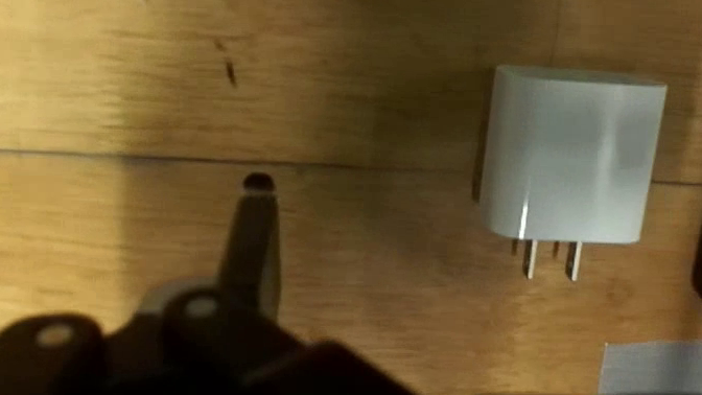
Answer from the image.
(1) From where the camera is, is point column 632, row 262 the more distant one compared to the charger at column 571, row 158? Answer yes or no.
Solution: yes
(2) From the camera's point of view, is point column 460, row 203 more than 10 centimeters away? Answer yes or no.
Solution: yes
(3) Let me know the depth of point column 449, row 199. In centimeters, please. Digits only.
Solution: 22.6
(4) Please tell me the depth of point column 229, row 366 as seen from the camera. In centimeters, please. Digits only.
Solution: 10.0
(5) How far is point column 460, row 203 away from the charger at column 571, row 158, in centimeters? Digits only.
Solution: 4.0
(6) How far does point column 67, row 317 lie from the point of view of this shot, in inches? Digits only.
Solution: 4.3
